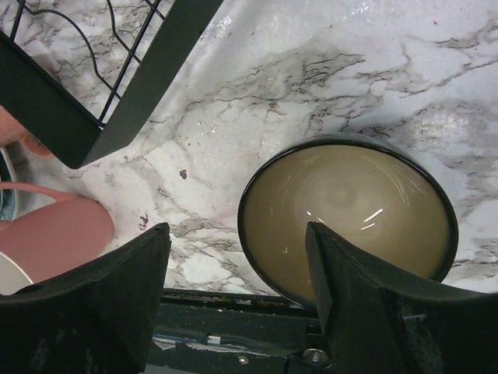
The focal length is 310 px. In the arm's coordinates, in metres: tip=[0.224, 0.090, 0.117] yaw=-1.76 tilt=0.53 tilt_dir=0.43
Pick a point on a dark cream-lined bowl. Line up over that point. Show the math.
Dark cream-lined bowl: at (353, 183)
Spot straight below the gripper: (264, 192)
Error right in the image: about 0.051 m
Error up in the image: about -0.004 m
Image right, in the arm's axes = (cos(yaw), sin(yaw)) = (cos(-1.76), sin(-1.76)) = (-0.188, -0.982)
Image up, in the arm's axes = (-sin(yaw), cos(yaw)) = (0.982, -0.188)
Move = error right * image right + error up * image up = 0.051 * (-0.188, -0.982) + (-0.004) * (0.982, -0.188) = (-0.014, -0.049) m
New position = tip + move = (0.224, 0.090) + (-0.014, -0.049) = (0.210, 0.041) m
Distance to move = sqrt((-0.014)^2 + (-0.049)^2) = 0.051 m
Lined up before moving (within 0.02 m)? 0.051 >= 0.02, so no
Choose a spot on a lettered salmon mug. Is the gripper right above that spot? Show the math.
Lettered salmon mug: at (64, 234)
Spot straight below the gripper: (264, 192)
Error right in the image: about -0.191 m
Error up in the image: about -0.071 m
Image right, in the arm's axes = (cos(yaw), sin(yaw)) = (cos(-1.76), sin(-1.76)) = (-0.188, -0.982)
Image up, in the arm's axes = (-sin(yaw), cos(yaw)) = (0.982, -0.188)
Move = error right * image right + error up * image up = -0.191 * (-0.188, -0.982) + (-0.071) * (0.982, -0.188) = (-0.034, 0.201) m
New position = tip + move = (0.224, 0.090) + (-0.034, 0.201) = (0.190, 0.291) m
Distance to move = sqrt((-0.034)^2 + 0.201^2) = 0.204 m
Lined up (within 0.02 m)? 0.204 >= 0.02, so no
